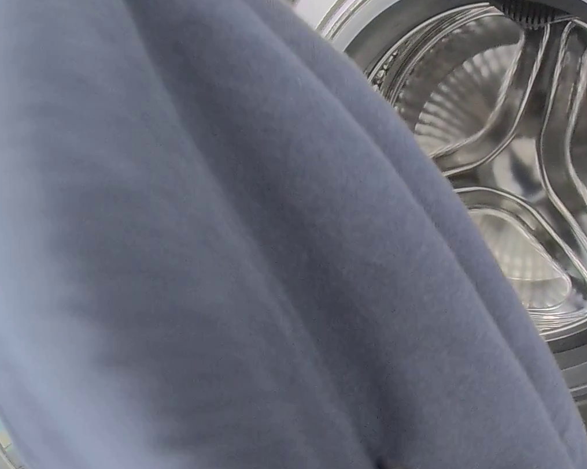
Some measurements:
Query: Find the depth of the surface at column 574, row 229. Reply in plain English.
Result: 12.5 in from the camera.
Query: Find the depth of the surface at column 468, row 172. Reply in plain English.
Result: 16.6 in from the camera.
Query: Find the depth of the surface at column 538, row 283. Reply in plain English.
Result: 14.5 in from the camera.
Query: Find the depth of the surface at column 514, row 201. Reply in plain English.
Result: 14.9 in from the camera.
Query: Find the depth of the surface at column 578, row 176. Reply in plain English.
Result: 11.9 in from the camera.
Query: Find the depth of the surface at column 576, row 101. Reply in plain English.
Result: 11.4 in from the camera.
